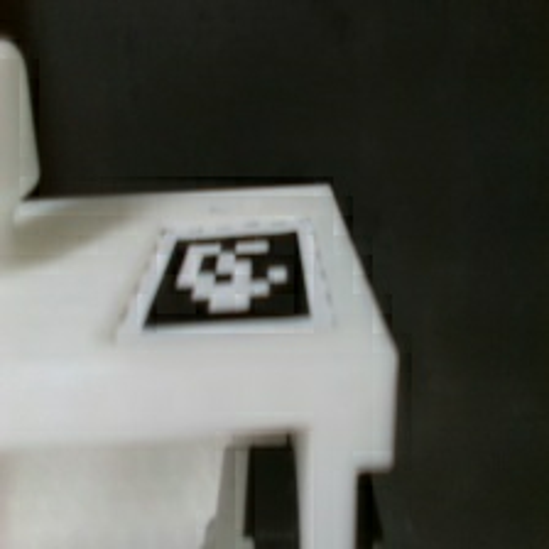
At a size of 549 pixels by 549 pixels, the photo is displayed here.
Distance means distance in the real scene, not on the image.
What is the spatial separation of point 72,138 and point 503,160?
0.143m

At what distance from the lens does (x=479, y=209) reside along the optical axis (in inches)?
5.20

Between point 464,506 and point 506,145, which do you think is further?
point 464,506

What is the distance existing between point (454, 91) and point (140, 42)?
100mm

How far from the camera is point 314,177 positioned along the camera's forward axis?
13.1 cm

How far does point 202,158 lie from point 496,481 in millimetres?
133

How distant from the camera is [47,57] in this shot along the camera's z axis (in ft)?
0.407

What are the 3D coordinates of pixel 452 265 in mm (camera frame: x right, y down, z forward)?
(61, -1, 136)

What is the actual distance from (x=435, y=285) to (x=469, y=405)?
0.032 m

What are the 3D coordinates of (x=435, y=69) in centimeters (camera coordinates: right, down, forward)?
(5.0, -3.6, 12.3)

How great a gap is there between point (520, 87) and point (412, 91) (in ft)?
0.113

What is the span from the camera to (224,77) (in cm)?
12.5

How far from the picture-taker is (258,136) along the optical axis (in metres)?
0.128

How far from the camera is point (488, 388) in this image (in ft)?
0.477

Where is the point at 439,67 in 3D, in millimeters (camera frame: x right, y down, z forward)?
(51, -36, 123)

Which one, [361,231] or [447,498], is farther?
[447,498]

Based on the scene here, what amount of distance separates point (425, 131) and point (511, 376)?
63 millimetres

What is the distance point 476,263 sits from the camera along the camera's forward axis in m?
0.136

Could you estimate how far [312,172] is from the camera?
0.130 m

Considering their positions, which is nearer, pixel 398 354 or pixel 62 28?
pixel 62 28

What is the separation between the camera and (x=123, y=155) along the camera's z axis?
0.130 meters
